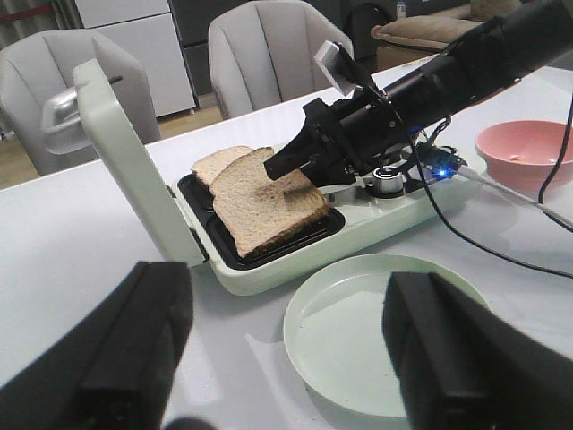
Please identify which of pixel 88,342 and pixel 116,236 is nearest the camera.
pixel 88,342
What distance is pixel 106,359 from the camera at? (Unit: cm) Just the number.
7.4
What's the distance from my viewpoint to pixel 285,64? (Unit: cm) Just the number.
145.1
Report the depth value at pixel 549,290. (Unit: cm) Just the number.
42.2
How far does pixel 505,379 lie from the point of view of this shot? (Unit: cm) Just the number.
7.2
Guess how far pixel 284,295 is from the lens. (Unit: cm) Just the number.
46.5
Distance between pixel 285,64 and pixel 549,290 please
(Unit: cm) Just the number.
118.1
